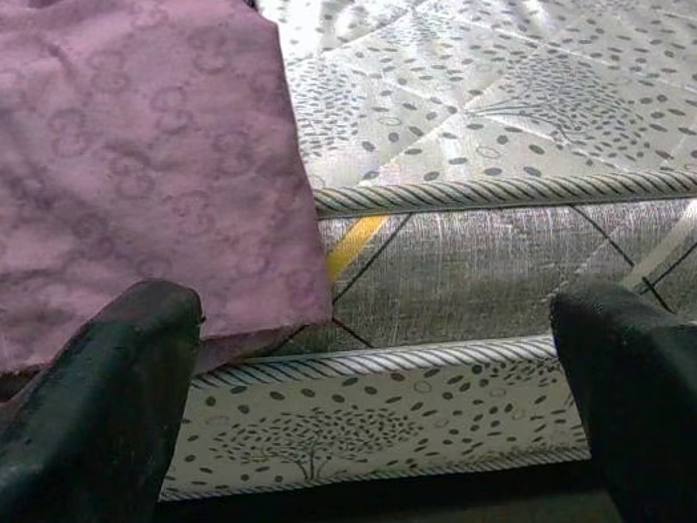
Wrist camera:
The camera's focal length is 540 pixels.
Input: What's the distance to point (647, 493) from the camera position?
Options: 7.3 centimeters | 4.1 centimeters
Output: 7.3 centimeters
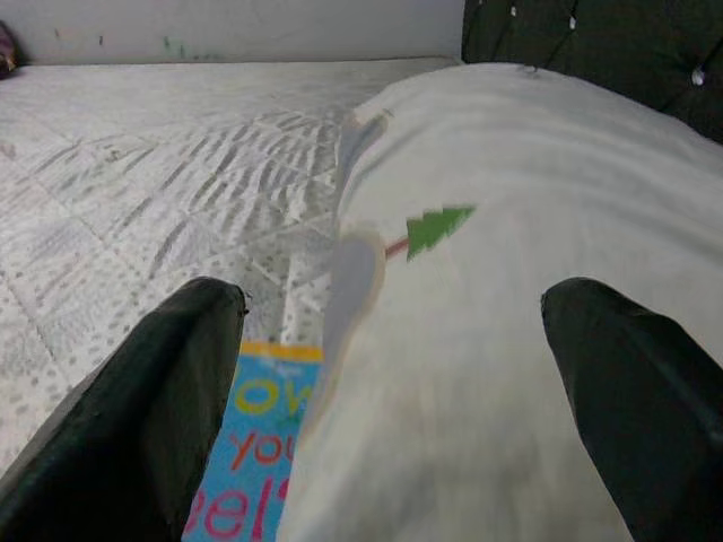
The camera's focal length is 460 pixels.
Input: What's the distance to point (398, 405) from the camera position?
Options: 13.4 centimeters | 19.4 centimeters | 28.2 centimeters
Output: 19.4 centimeters
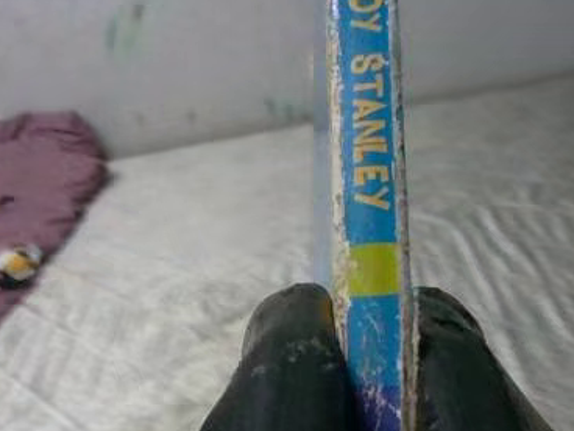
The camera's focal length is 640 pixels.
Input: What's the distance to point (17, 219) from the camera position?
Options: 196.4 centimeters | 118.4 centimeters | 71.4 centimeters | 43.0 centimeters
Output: 118.4 centimeters
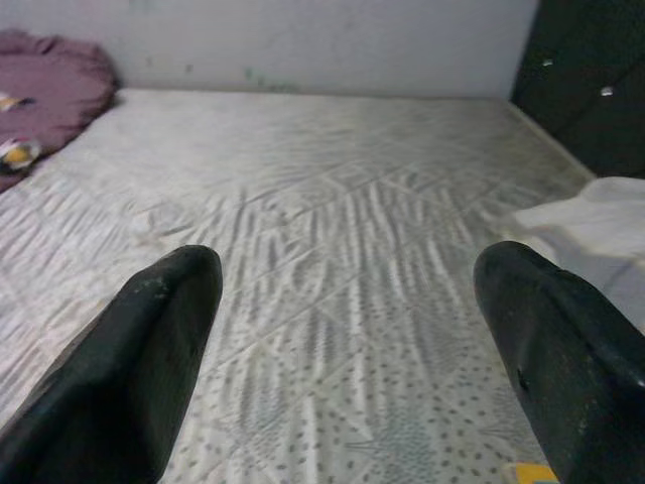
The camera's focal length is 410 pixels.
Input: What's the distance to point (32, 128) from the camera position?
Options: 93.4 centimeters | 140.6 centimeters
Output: 93.4 centimeters
